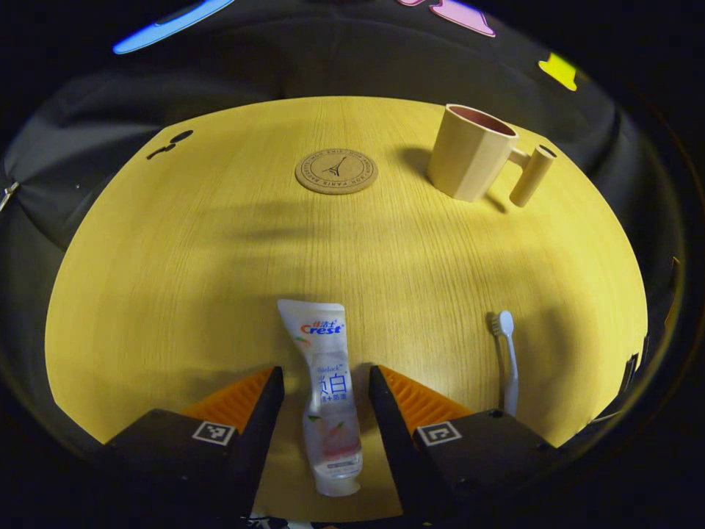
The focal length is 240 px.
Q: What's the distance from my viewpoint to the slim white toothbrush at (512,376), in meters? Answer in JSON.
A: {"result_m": 0.132}
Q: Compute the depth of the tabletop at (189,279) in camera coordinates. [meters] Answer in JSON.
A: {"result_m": 0.172}
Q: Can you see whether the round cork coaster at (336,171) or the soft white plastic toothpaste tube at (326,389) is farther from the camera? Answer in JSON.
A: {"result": "round cork coaster"}
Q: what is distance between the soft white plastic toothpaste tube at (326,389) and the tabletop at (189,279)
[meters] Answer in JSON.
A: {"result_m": 0.157}
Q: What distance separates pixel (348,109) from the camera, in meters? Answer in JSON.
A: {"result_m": 0.345}
